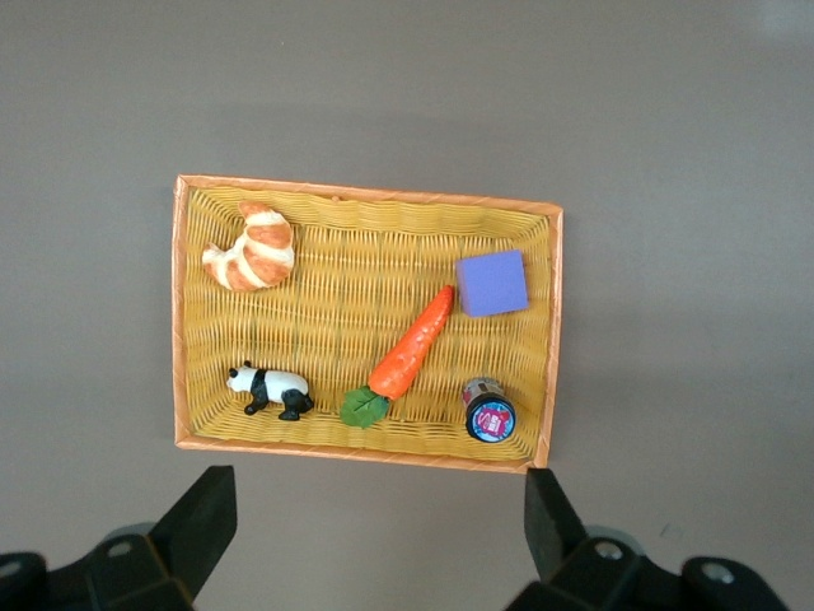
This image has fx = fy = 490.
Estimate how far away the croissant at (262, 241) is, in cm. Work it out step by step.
Physical size ≈ 9.6 cm
Edges: (227, 288), (282, 215)
Size in the image = sqrt((282 - 227)^2 + (288 - 215)^2) = 91 px
Distance from the camera = focal length * physical size / size in the image = 490 * 9.6 / 91 = 51.7 cm
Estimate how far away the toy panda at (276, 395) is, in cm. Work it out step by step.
Physical size ≈ 9.6 cm
Edges: (227, 381), (311, 406)
Size in the image = sqrt((311 - 227)^2 + (406 - 381)^2) = 88 px
Distance from the camera = focal length * physical size / size in the image = 490 * 9.6 / 88 = 53.5 cm
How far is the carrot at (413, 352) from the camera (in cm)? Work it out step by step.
Physical size ≈ 12.5 cm
Edges: (378, 394), (452, 306)
Size in the image = sqrt((452 - 378)^2 + (394 - 306)^2) = 115 px
Distance from the camera = focal length * physical size / size in the image = 490 * 12.5 / 115 = 53.3 cm
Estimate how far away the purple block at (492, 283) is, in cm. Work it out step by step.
Physical size ≈ 6.6 cm
Edges: (460, 289), (525, 278)
Size in the image = sqrt((525 - 460)^2 + (289 - 278)^2) = 66 px
Distance from the camera = focal length * physical size / size in the image = 490 * 6.6 / 66 = 49.0 cm
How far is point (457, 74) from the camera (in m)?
0.547
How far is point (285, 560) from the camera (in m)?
0.595
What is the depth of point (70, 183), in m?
0.554
